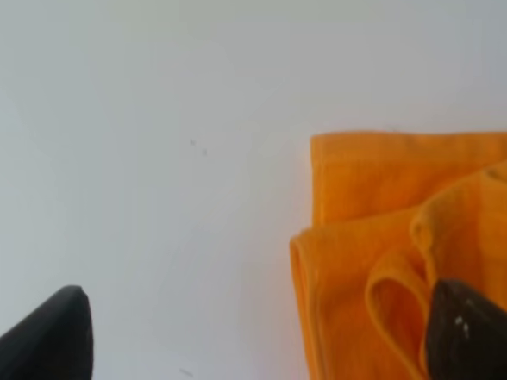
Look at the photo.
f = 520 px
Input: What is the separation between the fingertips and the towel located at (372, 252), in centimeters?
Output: approximately 13.6 centimeters
